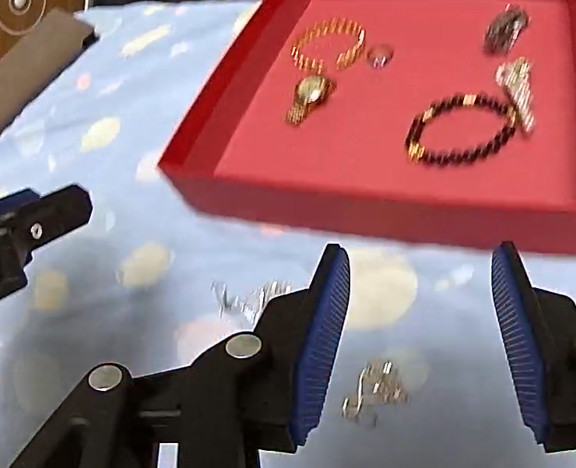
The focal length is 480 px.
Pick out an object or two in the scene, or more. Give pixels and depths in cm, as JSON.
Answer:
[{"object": "red tray", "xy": [388, 201], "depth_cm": 21.9}]

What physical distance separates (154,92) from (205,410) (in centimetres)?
38.1

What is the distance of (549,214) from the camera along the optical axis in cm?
18.7

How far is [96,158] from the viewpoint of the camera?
388mm

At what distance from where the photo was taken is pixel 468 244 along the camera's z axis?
23.3 centimetres

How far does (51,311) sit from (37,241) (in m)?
0.165

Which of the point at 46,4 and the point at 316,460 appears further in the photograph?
the point at 46,4

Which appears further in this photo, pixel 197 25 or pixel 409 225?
pixel 197 25

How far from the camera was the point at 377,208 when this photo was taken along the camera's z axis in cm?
22.8

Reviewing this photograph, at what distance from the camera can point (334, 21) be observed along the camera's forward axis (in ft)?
1.207

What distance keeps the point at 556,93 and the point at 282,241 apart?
20.1 centimetres

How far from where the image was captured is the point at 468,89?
0.295 meters

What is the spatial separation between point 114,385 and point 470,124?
0.265 meters

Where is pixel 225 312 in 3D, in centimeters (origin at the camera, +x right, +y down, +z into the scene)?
(-3.7, 4.6, 27.4)

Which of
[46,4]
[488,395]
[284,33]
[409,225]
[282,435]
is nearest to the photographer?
[282,435]

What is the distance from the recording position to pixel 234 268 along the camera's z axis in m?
0.285

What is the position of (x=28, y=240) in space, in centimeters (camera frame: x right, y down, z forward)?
(-10.5, 0.8, 17.3)

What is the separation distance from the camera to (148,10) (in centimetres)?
51.4
